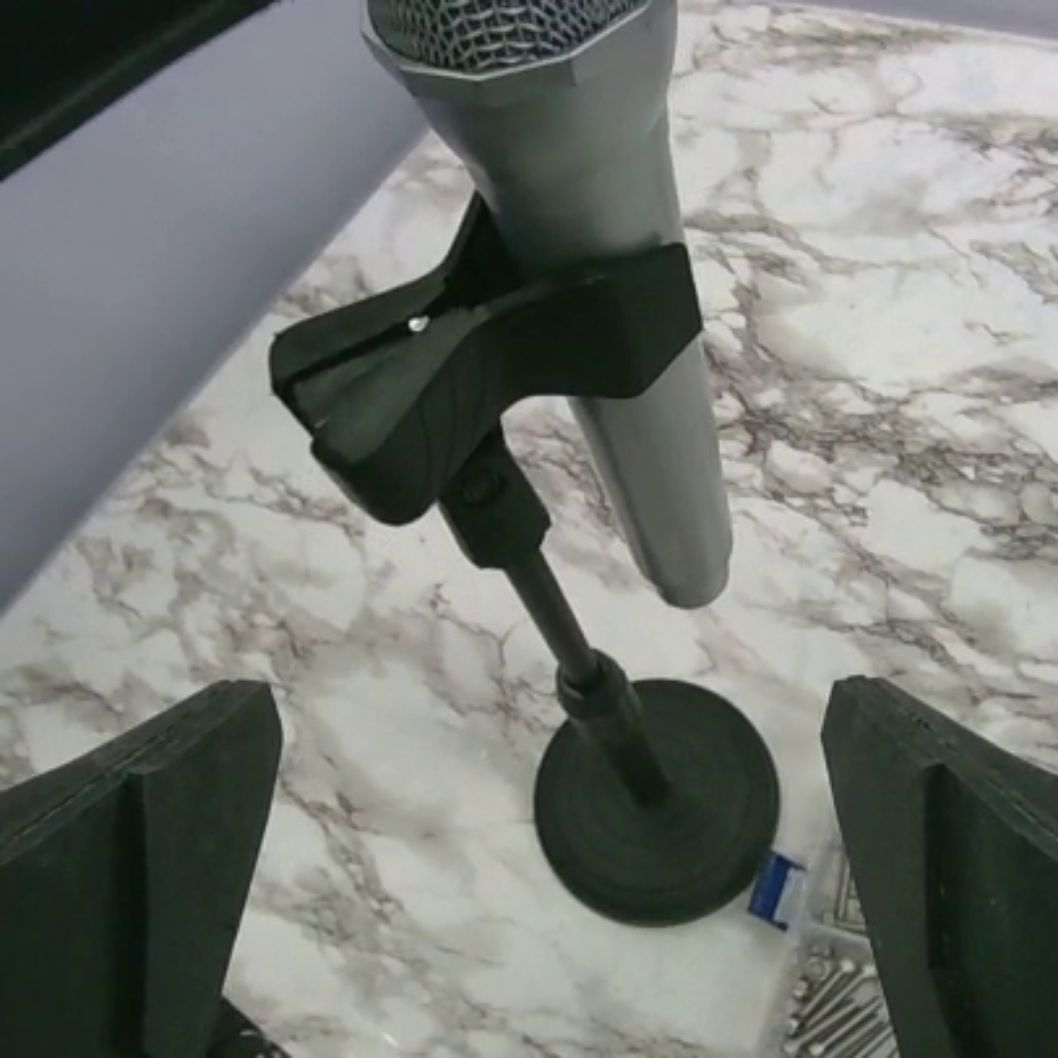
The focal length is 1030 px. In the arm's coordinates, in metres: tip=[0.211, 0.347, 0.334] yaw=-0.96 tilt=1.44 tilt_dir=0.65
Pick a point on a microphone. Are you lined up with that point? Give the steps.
Microphone: pixel (535, 45)
Going straight down, the gripper lands at: (785, 1020)
Gap right in the image: about 0.012 m, after correcting for the viewing angle (in raw pixels, the point is left of the landing spot)
Gap up in the image: about 0.085 m
Image right, in the arm's axes = (cos(yaw), sin(yaw)) = (cos(-0.96), sin(-0.96)) = (0.574, -0.819)
Image up, in the arm's axes = (-sin(yaw), cos(yaw)) = (0.819, 0.574)
Move = gap right * image right + gap up * image up = 0.012 * (0.574, -0.819) + 0.085 * (0.819, 0.574) = (0.077, 0.039) m
New position = tip + move = (0.211, 0.347) + (0.077, 0.039) = (0.288, 0.386) m
Length of the move = sqrt(0.077^2 + 0.039^2) = 0.086 m
Lined up (within 0.02 m)? 0.086 >= 0.02, so no
